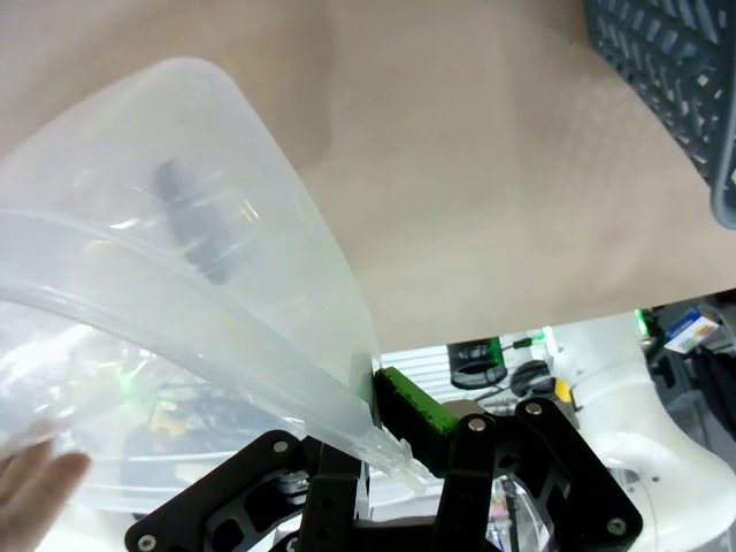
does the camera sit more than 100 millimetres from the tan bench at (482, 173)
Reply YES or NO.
YES
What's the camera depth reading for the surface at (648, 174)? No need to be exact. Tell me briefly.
The camera depth at the surface at (648, 174) is 236 millimetres.
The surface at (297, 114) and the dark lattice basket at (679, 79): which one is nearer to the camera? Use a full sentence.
Checking the surface at (297, 114) against the dark lattice basket at (679, 79), the one with less depth is the dark lattice basket at (679, 79).
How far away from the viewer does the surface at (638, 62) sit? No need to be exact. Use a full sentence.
In this image, the depth of the surface at (638, 62) is roughly 132 millimetres.
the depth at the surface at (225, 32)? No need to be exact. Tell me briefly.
The surface at (225, 32) sits 170 millimetres from the camera.
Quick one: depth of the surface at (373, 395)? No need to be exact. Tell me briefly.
The surface at (373, 395) sits 135 millimetres from the camera.
